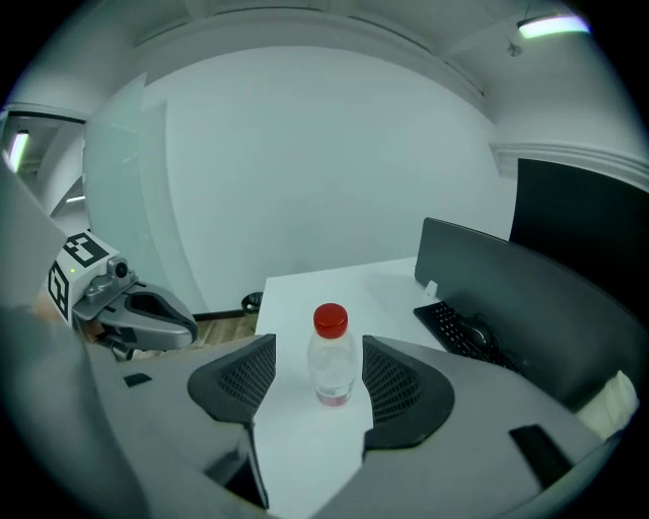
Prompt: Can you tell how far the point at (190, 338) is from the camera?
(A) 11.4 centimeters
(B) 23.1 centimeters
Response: A

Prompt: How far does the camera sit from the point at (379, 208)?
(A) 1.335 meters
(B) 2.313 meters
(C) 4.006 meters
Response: A

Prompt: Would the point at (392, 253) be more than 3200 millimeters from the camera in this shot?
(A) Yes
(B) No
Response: B

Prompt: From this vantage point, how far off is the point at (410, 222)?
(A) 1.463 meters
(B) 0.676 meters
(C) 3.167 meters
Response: A

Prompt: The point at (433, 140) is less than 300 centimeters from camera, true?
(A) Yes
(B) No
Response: A

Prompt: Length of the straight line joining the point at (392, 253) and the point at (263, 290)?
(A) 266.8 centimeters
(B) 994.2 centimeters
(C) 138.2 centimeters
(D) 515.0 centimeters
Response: C

